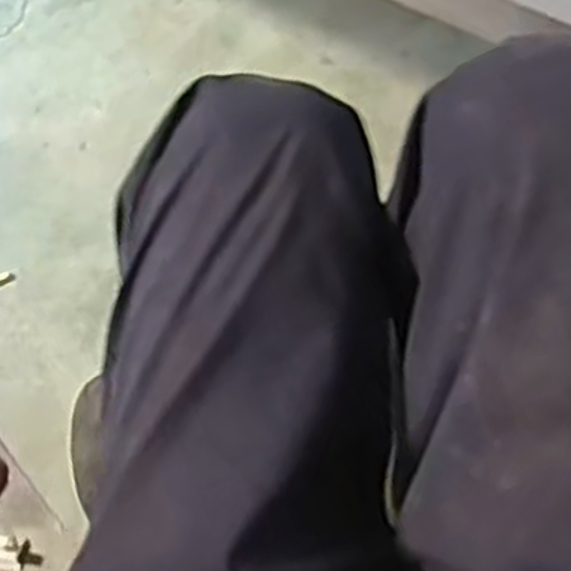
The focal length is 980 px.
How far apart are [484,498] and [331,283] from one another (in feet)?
0.417

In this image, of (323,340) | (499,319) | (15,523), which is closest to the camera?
(499,319)

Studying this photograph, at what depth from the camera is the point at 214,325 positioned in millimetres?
505

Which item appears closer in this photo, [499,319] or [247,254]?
[499,319]

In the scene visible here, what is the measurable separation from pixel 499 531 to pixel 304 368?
4.58 inches

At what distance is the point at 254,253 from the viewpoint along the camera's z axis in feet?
1.682

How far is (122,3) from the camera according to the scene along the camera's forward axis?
106.1 centimetres

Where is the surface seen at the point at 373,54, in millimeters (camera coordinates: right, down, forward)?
(95, -250, 1049)

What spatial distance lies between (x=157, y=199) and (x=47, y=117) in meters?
0.538

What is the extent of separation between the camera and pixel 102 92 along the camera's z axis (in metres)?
1.044

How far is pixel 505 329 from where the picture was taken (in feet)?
1.492

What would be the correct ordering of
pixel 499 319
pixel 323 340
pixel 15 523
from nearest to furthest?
1. pixel 499 319
2. pixel 323 340
3. pixel 15 523

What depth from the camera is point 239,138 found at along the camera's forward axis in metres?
0.526

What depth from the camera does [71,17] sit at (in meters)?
1.060

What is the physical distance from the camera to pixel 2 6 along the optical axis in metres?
1.063

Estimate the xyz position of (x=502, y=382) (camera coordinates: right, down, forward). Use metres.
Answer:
(0.097, 0.043, 0.455)

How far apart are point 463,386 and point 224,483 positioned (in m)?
0.121

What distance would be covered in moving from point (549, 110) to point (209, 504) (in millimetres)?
245

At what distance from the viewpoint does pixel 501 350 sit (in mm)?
455

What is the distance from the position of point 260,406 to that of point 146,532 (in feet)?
0.267

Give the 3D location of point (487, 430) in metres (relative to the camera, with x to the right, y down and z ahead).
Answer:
(0.092, 0.066, 0.464)

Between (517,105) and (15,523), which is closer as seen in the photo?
(517,105)
